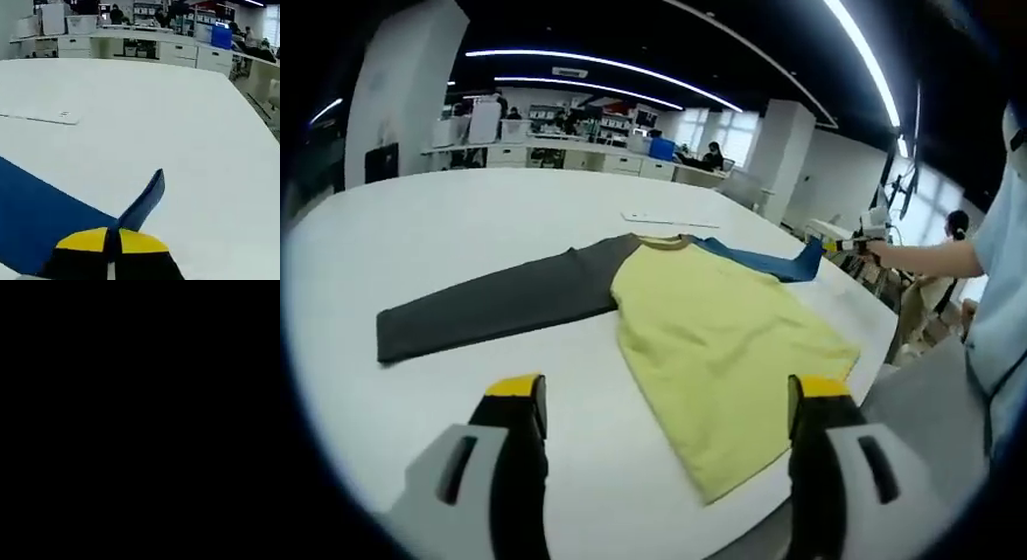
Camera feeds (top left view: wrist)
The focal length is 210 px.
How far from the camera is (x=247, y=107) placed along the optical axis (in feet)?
1.828

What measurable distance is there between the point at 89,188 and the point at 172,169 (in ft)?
0.401

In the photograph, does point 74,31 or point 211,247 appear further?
point 74,31

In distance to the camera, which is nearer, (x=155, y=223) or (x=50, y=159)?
(x=155, y=223)

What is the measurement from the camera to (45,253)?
169 mm

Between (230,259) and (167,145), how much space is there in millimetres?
223

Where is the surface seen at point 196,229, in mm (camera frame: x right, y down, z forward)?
(65, 99, 211)

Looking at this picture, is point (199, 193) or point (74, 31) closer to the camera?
point (199, 193)

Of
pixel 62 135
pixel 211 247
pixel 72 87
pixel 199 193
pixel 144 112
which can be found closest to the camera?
pixel 211 247

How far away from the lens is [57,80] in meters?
0.619

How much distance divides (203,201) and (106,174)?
0.469ft

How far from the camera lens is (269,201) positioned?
0.243 metres

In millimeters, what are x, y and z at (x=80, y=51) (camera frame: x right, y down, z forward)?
(-631, -982, 2081)

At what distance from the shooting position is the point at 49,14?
1.909 meters

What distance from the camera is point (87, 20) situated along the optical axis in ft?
6.426

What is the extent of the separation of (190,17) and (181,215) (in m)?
5.965

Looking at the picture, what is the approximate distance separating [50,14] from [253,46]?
2414 millimetres

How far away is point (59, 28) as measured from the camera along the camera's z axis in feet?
6.622

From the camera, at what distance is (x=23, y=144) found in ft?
1.102

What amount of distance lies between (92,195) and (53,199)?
2.10 inches

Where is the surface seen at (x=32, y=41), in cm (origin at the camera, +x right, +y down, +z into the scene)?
(-156.8, -148.8, 255.9)

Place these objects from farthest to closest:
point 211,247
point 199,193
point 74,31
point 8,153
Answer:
1. point 74,31
2. point 8,153
3. point 199,193
4. point 211,247

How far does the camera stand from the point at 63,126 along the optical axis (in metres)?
0.399
